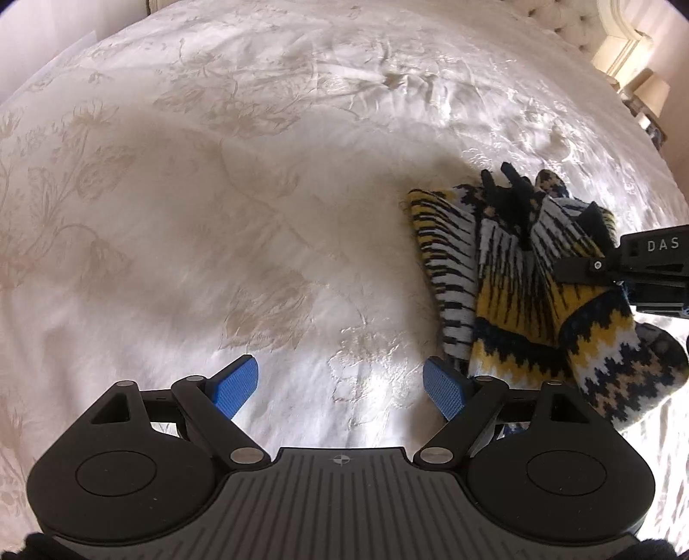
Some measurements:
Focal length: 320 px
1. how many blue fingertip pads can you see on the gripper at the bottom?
two
2. Determine whether the bedspread at (x=267, y=181) is positioned at a distance of less than 10 centimetres from the camera.
No.
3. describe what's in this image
A black gripper with blue pads on its fingertips is over a shiny cream floral bedspread, with a crumpled black, yellow and white knitted item on the right and another dark tool marked DAS reaching in by it.
4. depth of the surface at (x=483, y=314)
Give it in cm.
21.4 centimetres.
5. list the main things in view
bedspread, patterned knit item, black gripper with blue pads, dark tool at right, tufted headboard, lamp
